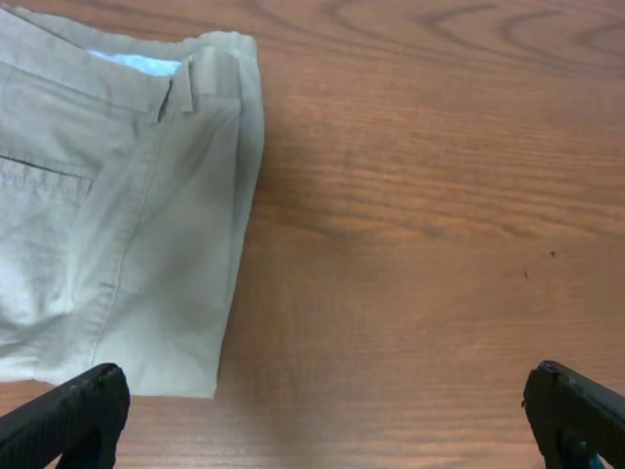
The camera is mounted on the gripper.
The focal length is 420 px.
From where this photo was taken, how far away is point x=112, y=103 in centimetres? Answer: Approximately 33.0 centimetres
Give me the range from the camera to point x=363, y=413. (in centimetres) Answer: Approximately 31.9 centimetres
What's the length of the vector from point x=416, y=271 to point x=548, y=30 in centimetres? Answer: Approximately 35.3 centimetres
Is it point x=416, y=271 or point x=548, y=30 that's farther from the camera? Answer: Point x=548, y=30
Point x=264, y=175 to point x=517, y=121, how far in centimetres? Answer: Approximately 27.2 centimetres
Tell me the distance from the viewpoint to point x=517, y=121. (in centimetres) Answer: Approximately 43.3 centimetres
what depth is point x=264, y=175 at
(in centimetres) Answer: Approximately 36.9 centimetres
